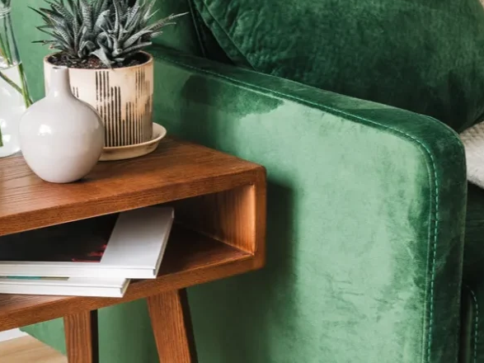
the striped ceramic pot located at (117, 99) distance to camera ... 6 ft
depth reading for the point at (293, 259) ... 6 ft
dist the green velvet sofa located at (317, 149) to the round white ceramic vase located at (61, 133) ... 1 ft
the striped ceramic pot located at (117, 99) ↔ the point at (386, 276) distance ... 1 ft
lens-to-green velvet sofa located at (317, 149) distance ... 6 ft
sensor-to-round white ceramic vase located at (61, 133) distance ... 6 ft
depth to the point at (386, 276) ... 6 ft
the point at (298, 224) depth (from camera) ... 6 ft
